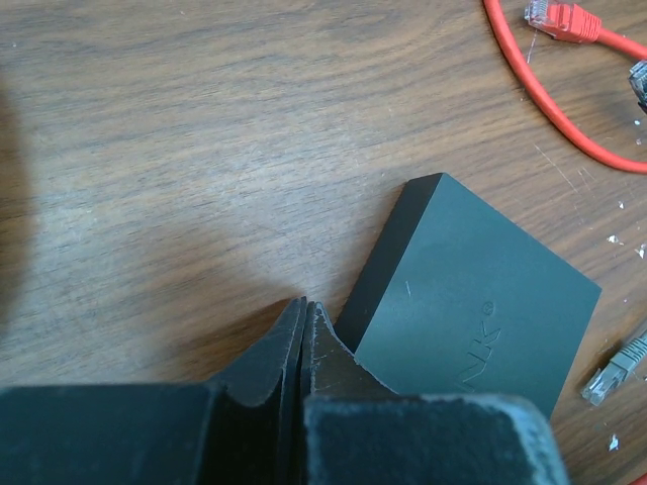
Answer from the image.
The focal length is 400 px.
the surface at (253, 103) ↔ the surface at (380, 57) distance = 5.9 cm
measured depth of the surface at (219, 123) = 14.3 cm
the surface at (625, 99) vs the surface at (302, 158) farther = the surface at (625, 99)
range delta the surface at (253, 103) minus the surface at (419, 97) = -2.4 cm
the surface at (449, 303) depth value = 14.8 cm
